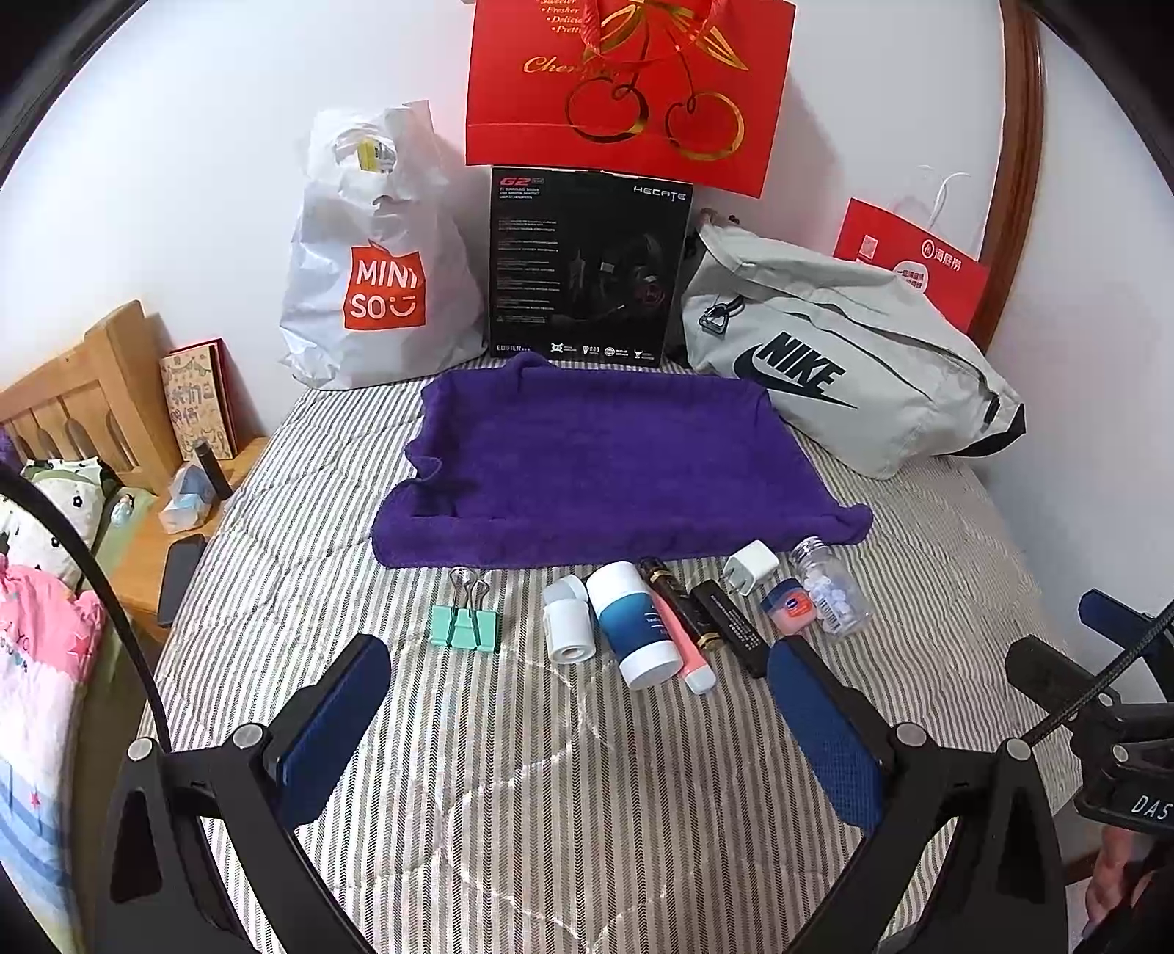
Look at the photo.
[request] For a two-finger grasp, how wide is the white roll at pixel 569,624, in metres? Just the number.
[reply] 0.029
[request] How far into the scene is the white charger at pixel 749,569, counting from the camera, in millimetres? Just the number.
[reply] 300
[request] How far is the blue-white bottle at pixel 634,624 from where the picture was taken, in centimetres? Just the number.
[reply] 25.4
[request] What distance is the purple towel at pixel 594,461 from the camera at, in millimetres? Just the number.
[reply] 392
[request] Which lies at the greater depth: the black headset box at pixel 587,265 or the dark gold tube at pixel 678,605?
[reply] black headset box
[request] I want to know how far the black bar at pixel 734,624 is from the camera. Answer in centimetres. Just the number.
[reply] 28.2
